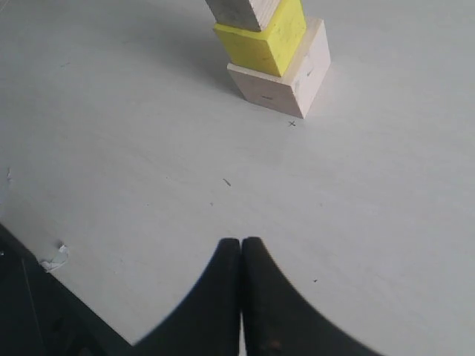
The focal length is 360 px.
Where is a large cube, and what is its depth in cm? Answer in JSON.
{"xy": [294, 78], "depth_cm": 37.1}
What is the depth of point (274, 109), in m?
0.454
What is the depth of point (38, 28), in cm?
69.1
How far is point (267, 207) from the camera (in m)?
0.421
